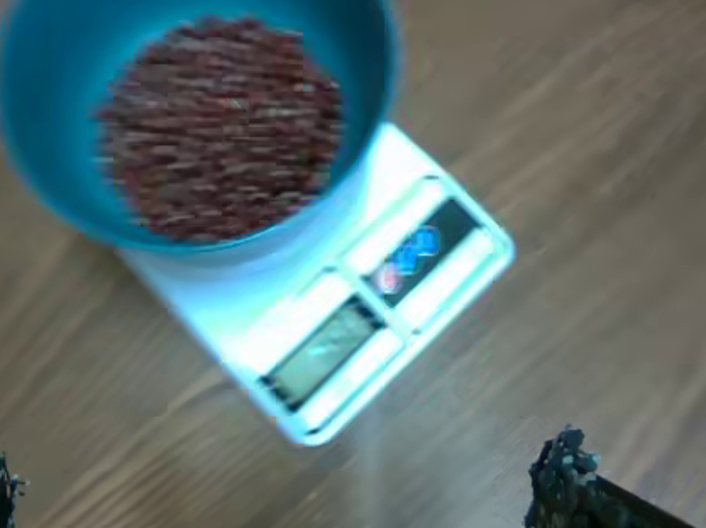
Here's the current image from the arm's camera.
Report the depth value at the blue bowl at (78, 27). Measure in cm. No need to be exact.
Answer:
Close to 26 centimeters.
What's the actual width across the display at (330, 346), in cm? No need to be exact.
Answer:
It measures about 2 centimeters.
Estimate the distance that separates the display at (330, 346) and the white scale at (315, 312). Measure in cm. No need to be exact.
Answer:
~2 centimeters
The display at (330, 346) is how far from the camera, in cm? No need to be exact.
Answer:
The camera is 28 centimeters from the display at (330, 346).
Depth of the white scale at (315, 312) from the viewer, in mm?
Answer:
About 280 millimeters from the camera.
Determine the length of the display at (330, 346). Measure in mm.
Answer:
Roughly 62 millimeters at its longest.
